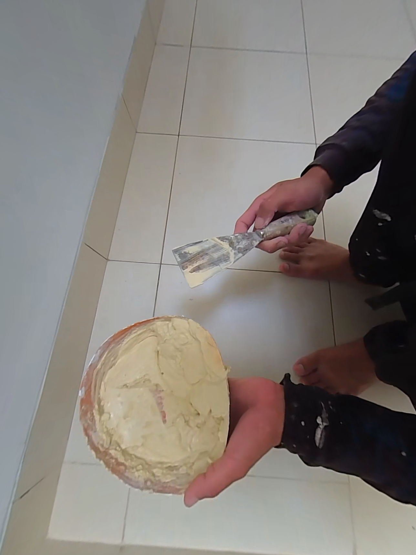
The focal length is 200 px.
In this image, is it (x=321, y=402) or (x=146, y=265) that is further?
(x=146, y=265)

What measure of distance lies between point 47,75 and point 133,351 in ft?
3.416

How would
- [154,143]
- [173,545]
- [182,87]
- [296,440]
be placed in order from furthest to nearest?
[182,87] > [154,143] > [173,545] > [296,440]

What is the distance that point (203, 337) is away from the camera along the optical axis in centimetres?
25.9

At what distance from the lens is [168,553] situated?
0.345 meters

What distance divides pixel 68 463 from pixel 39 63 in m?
1.157

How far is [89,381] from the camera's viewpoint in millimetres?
254

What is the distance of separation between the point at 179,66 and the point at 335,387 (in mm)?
1168

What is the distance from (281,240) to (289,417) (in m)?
0.207

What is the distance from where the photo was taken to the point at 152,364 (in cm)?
28.2

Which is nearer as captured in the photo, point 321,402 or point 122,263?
point 321,402

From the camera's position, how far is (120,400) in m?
0.265

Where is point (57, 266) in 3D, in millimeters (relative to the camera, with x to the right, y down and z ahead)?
(-527, -38, 713)

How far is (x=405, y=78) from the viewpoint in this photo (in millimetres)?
261

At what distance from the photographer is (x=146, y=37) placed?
75.8 cm

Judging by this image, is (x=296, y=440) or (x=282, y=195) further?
(x=282, y=195)

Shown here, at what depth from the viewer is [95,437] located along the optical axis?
23.2 centimetres

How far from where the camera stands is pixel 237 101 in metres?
0.948

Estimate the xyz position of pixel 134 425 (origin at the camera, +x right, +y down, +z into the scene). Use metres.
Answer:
(-0.092, 0.186, 0.257)

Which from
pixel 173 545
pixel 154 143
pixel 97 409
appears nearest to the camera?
pixel 97 409

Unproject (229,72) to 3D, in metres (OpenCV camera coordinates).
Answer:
(0.086, -0.834, 0.832)

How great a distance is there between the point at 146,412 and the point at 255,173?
610 mm

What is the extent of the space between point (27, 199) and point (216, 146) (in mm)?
632
